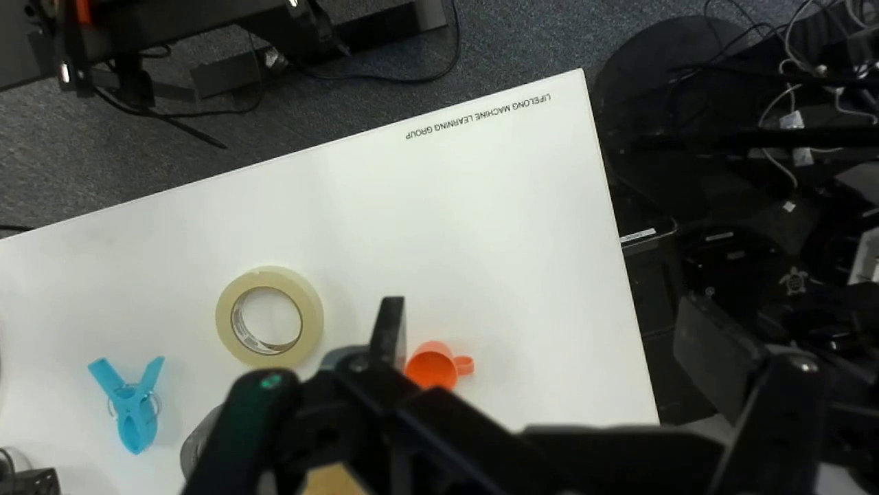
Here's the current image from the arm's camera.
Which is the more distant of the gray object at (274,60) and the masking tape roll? the gray object
